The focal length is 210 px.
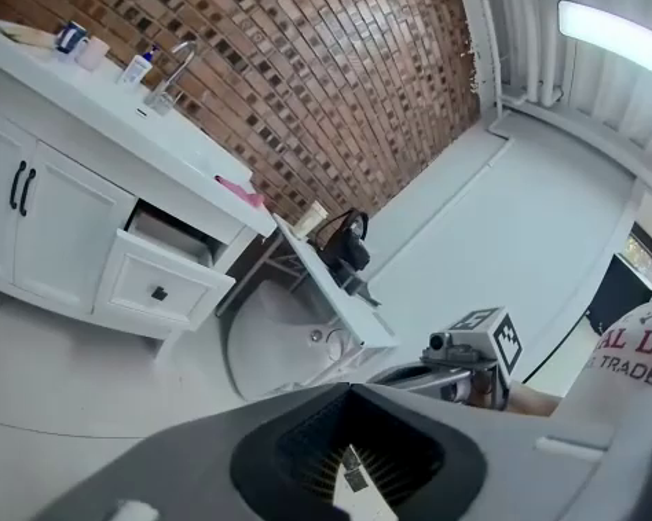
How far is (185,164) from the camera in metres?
0.436

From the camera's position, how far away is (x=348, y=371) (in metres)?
0.909

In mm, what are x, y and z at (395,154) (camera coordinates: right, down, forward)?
(524, -836, 1483)

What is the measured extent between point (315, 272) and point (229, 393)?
28.82 inches

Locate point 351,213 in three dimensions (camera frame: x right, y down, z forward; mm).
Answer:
(141, -266, 1155)

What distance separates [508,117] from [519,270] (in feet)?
6.153

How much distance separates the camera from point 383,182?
62.70 inches

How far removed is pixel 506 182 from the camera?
1.302 metres

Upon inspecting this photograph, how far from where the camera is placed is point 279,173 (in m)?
1.149

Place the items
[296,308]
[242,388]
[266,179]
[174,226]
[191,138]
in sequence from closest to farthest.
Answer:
[174,226]
[191,138]
[242,388]
[266,179]
[296,308]

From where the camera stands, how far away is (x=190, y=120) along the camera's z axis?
29.88 inches

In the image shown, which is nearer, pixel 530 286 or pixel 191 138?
pixel 191 138

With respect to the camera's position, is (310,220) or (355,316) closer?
(355,316)

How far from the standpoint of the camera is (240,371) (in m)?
0.925

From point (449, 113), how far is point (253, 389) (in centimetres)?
247.9

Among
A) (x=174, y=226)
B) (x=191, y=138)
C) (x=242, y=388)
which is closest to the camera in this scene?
(x=174, y=226)

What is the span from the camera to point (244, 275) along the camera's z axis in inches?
51.19

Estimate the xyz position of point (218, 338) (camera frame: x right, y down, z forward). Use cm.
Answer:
(-62.9, 43.9, 108.5)

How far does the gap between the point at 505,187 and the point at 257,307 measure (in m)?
1.998

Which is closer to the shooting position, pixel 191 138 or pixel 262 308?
pixel 191 138

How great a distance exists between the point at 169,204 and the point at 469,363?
721 millimetres

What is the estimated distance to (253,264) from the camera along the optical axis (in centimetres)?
129.2

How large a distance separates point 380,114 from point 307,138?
0.548 m
